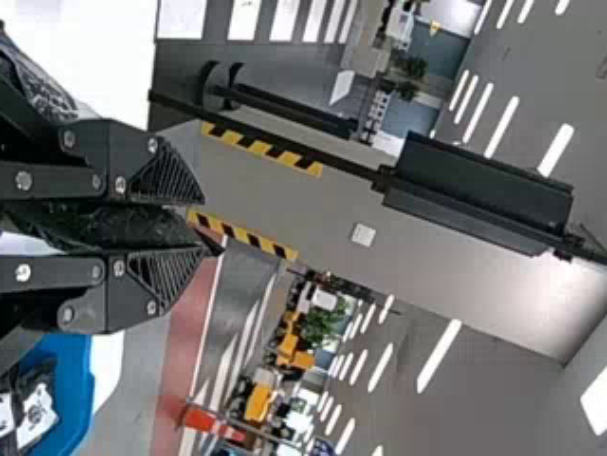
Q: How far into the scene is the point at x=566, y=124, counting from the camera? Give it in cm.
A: Its depth is about 368.9 cm.
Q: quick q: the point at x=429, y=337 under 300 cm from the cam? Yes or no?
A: no
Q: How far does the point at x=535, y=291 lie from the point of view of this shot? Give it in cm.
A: It's roughly 233.2 cm from the lens.
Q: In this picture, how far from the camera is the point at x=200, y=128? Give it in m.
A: I'd say 2.424 m.
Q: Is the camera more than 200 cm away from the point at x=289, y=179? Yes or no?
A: yes
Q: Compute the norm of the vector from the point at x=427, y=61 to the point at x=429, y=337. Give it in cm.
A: Estimated: 761.2 cm.
